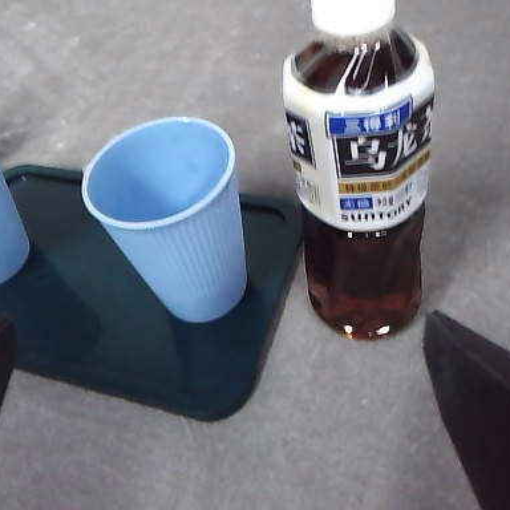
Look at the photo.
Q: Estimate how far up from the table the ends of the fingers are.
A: The drop is 20.7 cm.
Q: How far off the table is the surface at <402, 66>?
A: Its height is 17.2 cm.
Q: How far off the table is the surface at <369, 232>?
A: It's 9.6 cm up.
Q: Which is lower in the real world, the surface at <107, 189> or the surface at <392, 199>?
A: It's the surface at <107, 189>.
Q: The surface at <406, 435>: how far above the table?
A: Its height is 0.0 cm.
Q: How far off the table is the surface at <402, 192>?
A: It's 11.6 cm up.
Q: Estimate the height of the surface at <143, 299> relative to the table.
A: It's 0.0 cm up.
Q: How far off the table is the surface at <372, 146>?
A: It's 14.8 cm up.
